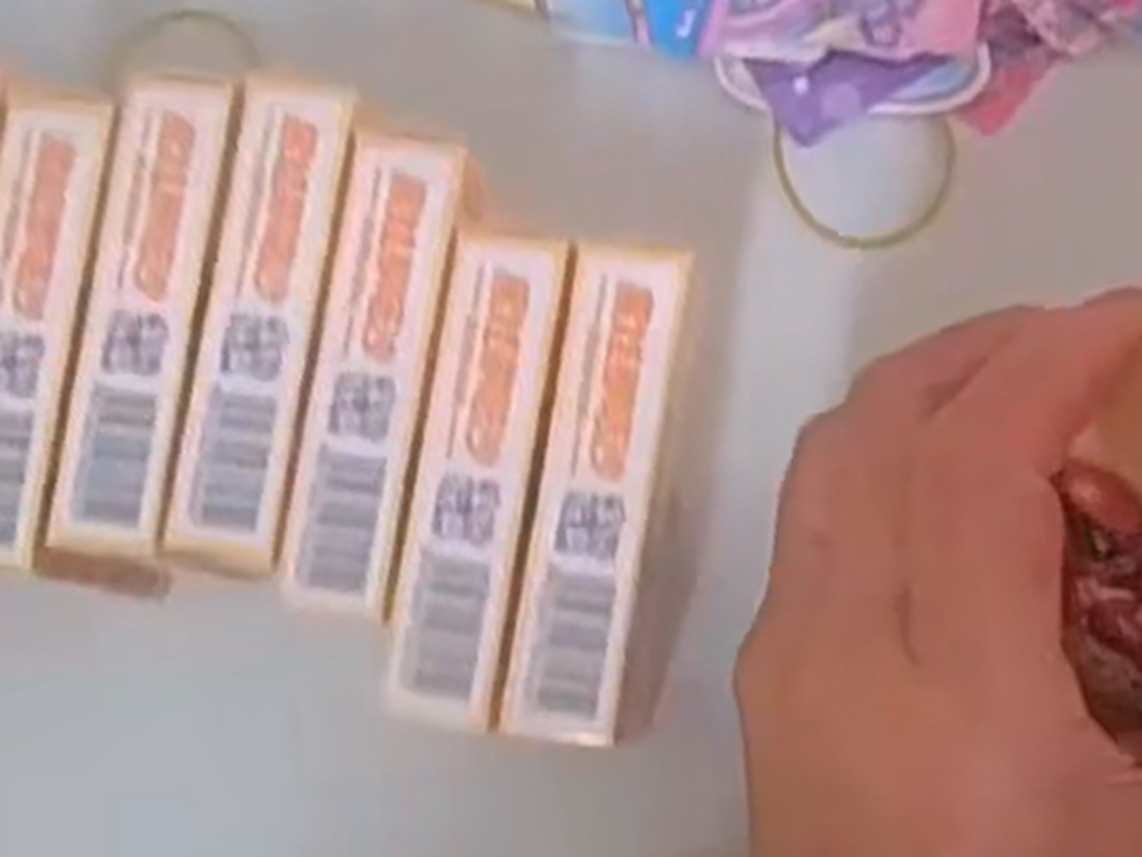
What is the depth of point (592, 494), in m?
0.300
